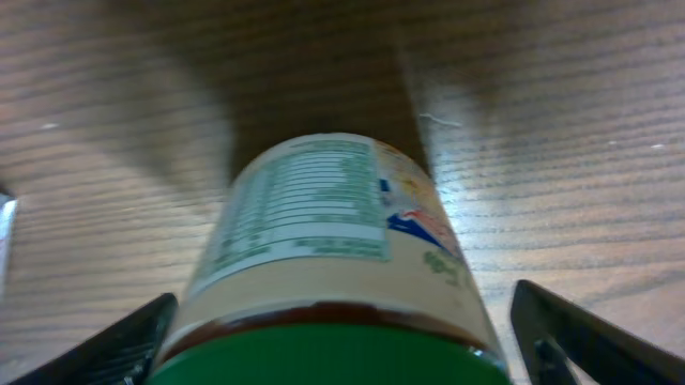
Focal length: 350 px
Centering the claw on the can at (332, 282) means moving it 1 mm to the left and 38 mm up.
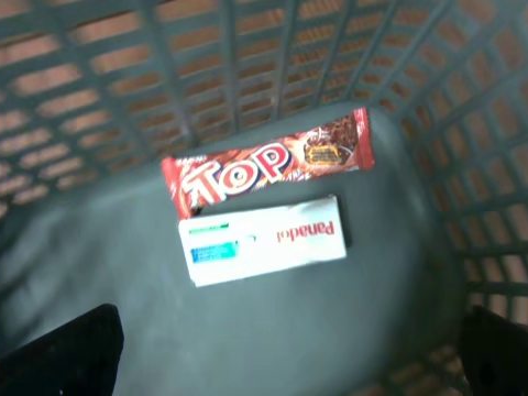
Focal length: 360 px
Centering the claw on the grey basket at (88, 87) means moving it 103 mm to the left and 43 mm up.
